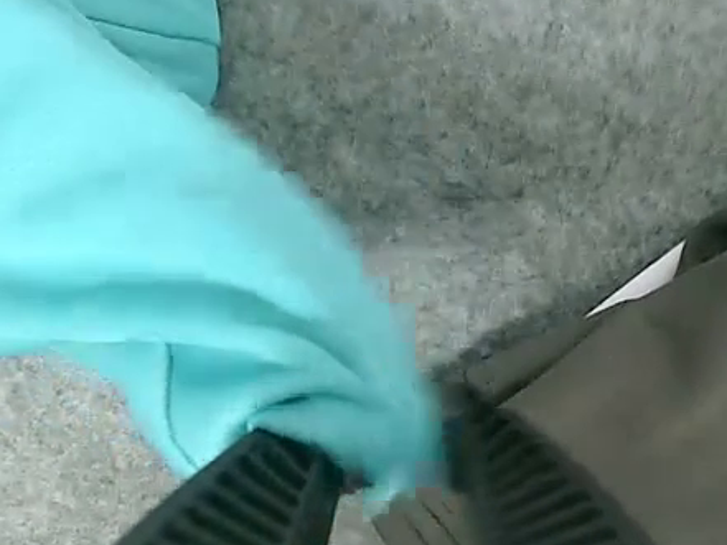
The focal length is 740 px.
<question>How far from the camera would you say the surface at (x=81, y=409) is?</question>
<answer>23.7 cm</answer>
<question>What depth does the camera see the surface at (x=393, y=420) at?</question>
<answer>12.5 cm</answer>
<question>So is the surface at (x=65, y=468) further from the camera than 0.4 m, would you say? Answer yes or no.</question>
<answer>No</answer>
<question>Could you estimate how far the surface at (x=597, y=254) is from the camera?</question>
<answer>22.4 cm</answer>
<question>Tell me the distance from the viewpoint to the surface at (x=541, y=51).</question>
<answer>20.9 cm</answer>
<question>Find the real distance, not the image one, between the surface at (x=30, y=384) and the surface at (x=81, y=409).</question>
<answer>1.6 cm</answer>
